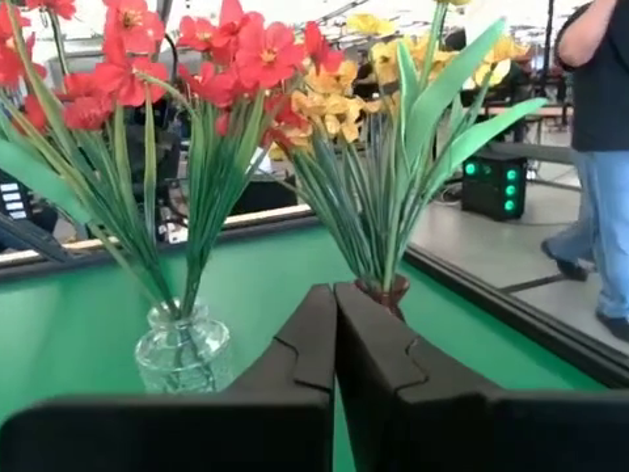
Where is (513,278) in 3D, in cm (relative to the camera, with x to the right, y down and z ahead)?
(118.1, 25.3, 261.9)

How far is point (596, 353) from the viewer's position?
1.264ft

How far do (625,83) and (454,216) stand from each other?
88.02 inches

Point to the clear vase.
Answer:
(180, 354)

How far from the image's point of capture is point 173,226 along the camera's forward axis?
0.75 metres

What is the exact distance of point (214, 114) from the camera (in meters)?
0.27

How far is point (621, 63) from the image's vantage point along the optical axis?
1.62 metres

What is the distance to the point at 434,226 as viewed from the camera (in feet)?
12.01

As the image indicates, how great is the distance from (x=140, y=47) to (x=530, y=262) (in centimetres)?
298.1

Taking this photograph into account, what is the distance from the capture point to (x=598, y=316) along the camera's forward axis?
2113mm

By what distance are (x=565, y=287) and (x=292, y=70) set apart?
2646mm

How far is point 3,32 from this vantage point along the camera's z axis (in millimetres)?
222

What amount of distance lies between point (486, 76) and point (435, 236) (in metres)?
3.25

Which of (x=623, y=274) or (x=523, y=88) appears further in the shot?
(x=523, y=88)

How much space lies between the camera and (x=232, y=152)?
27.6 centimetres

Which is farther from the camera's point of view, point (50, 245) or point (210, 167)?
point (50, 245)

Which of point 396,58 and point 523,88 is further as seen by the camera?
point 523,88

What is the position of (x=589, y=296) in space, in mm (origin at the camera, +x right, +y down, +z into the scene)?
(1443, 321, 2335)
